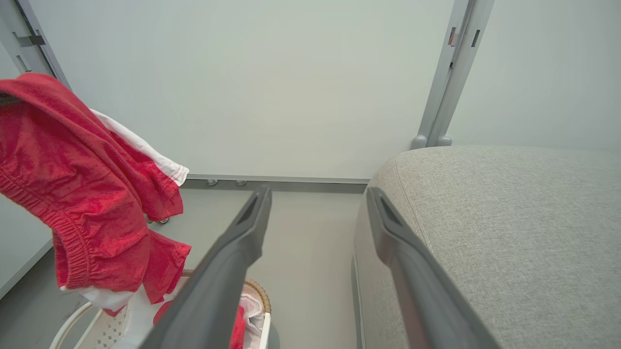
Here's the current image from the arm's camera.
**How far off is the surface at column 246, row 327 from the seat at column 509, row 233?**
around 394 millimeters

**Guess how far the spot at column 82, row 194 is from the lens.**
around 202 millimeters

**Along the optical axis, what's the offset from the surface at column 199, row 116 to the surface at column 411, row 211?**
around -354 millimeters

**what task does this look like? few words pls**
sorting or moving laundry

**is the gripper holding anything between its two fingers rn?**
No, there's nothing between the fingers.

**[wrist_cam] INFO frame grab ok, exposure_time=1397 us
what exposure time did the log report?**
The log reported an exposure time of 1397 us.

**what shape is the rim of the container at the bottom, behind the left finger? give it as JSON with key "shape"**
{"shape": "round"}

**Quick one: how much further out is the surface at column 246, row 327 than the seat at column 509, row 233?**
around 154 millimeters

